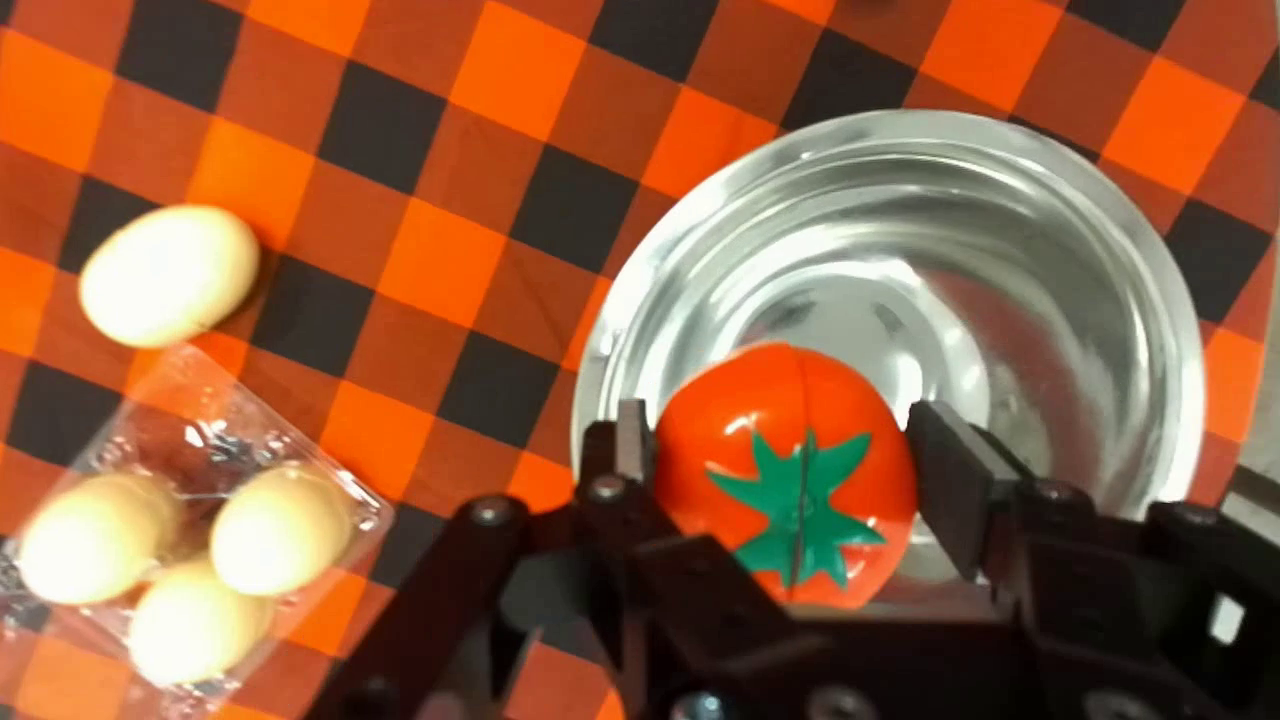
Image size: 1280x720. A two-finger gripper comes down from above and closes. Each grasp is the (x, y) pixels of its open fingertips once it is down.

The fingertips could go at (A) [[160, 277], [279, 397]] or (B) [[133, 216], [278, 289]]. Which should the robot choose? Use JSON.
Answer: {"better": "B", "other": "finger_hits_object"}

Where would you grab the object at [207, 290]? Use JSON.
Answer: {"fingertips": [[137, 206], [255, 337]]}

